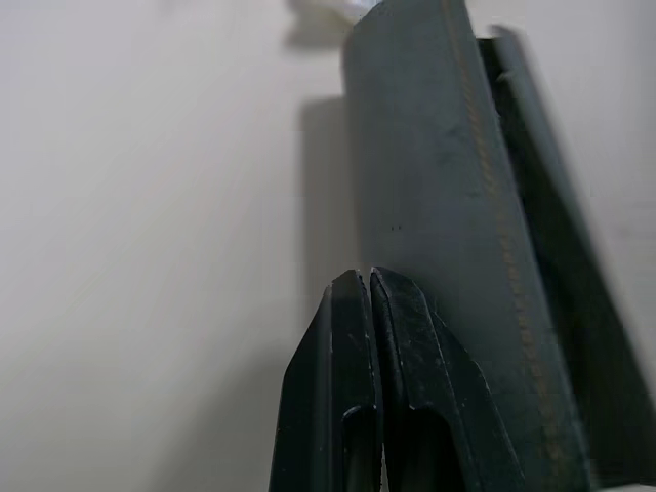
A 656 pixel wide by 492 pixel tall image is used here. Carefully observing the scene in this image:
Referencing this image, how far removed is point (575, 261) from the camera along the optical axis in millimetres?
98

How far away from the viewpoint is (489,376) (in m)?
0.07

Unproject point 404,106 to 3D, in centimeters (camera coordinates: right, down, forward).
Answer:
(2.1, -3.9, 11.2)

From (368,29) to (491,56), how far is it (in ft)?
0.13

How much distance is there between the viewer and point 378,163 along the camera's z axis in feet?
0.39

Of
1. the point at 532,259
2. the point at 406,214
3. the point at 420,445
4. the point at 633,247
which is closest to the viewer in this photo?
the point at 420,445

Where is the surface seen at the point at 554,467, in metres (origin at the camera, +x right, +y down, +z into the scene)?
(0.037, 0.036, 0.065)

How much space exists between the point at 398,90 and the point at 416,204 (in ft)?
0.12

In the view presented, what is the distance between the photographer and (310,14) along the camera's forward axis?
18.3cm

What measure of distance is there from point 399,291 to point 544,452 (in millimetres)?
37

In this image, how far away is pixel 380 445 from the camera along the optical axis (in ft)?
0.21

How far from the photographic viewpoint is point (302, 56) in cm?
17.3

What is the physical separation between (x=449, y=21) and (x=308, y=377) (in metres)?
0.10

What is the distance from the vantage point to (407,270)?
0.10 meters

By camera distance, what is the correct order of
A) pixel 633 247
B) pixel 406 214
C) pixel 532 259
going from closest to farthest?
pixel 532 259 → pixel 406 214 → pixel 633 247

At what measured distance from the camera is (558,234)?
0.10 meters

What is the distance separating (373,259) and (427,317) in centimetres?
3.9

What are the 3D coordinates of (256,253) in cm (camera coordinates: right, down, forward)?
(-2.4, 0.2, 13.7)

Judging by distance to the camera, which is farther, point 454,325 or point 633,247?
point 633,247

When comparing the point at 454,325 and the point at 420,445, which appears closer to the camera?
the point at 420,445

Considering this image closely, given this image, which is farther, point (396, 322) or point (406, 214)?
point (406, 214)

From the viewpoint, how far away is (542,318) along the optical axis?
0.244 feet

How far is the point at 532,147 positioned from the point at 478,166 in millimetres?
32
